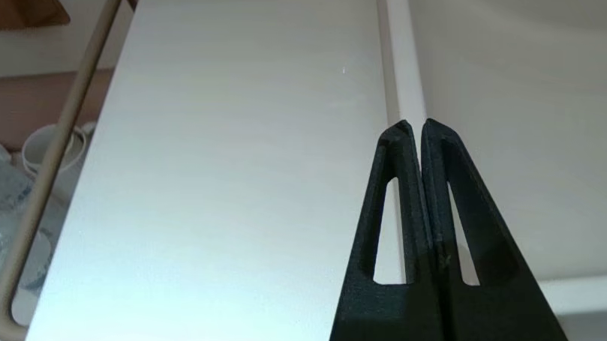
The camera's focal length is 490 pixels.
- From the camera, how far is the spot at pixel <338, 119>?
- 34.2 cm
- How far would I have to move to get from the spot at pixel <338, 119> to the spot at pixel <324, 177> in a straight line?
- 5.1 cm
- quick q: the spot at pixel <324, 177> under 20 cm from the cam? Answer yes or no.
- no
- What distance is the spot at pixel <483, 139> from the camera at?
- 36.7 cm
- Given 50 cm, is the spot at pixel <132, 241> nearer the camera than that? Answer yes or no.
- yes
